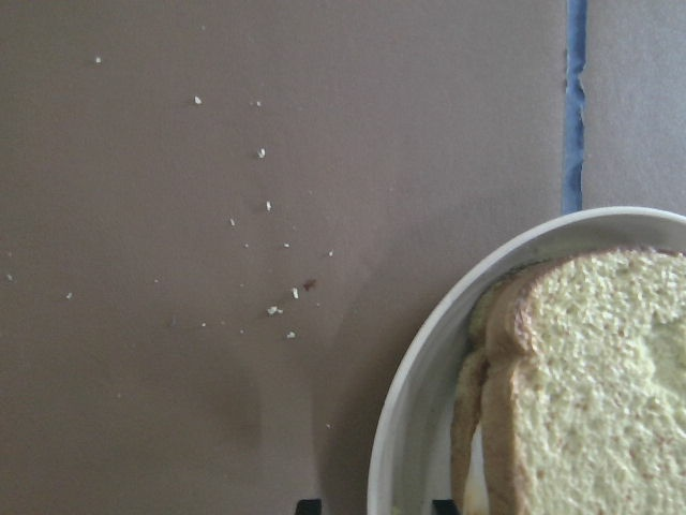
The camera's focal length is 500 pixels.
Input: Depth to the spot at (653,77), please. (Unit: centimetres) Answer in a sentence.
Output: Along the camera's viewing axis, the spot at (653,77) is 21.8 cm out.
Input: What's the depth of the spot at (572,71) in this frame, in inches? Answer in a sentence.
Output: The camera sees the spot at (572,71) at a depth of 8.2 in.
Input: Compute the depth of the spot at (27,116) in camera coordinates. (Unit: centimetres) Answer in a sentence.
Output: The spot at (27,116) has a depth from the camera of 16.2 cm.
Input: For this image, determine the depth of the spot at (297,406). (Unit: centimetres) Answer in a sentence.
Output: The distance from the camera to the spot at (297,406) is 18.3 cm.
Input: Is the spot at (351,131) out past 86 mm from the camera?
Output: yep
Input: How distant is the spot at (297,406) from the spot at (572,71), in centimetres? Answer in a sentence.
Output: From the spot at (572,71) to the spot at (297,406) it is 17.6 cm.
